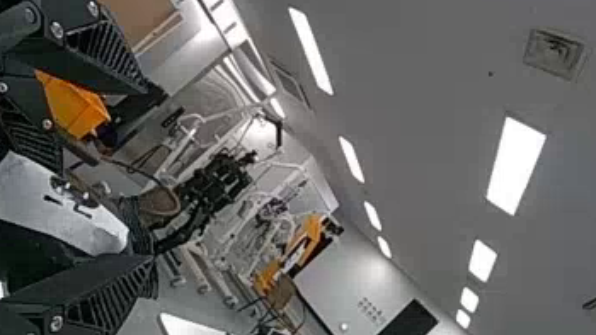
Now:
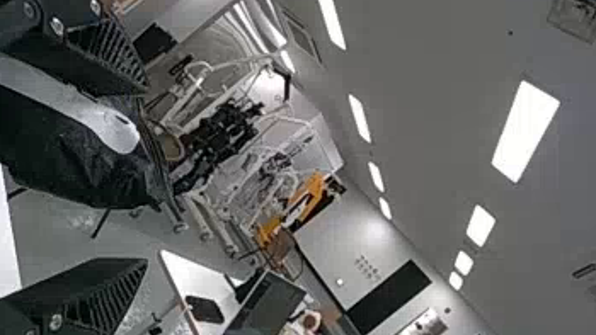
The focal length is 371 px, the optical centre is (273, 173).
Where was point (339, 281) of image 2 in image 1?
[343, 326]
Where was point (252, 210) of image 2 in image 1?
[251, 257]
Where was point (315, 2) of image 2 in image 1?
[301, 52]
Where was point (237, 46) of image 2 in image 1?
[228, 97]
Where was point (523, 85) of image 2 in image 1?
[508, 122]
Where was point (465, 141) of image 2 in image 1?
[458, 177]
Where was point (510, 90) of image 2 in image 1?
[495, 127]
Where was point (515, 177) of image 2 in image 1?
[511, 210]
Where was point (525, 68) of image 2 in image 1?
[508, 107]
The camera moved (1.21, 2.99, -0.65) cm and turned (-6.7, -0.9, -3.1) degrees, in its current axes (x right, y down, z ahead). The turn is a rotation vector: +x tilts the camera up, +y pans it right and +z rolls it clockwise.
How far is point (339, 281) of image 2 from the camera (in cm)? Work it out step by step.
Match in image 1: (343, 326)
Lens distortion: small
Corrected for the turn = (343, 326) rotated by (6.7, 0.9, 3.1) degrees = (339, 281)
Parallax in x = 339 − 339 = 0 px, too small to triangulate
Depth by eye ≈ 797.6 cm
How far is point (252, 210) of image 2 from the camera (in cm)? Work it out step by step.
Match in image 1: (251, 257)
Lens distortion: small
Corrected for the turn = (251, 257) rotated by (6.7, 0.9, 3.1) degrees = (254, 211)
Parallax in x = 254 − 252 = 2 px, too small to triangulate
Depth by eye ≈ 590.6 cm
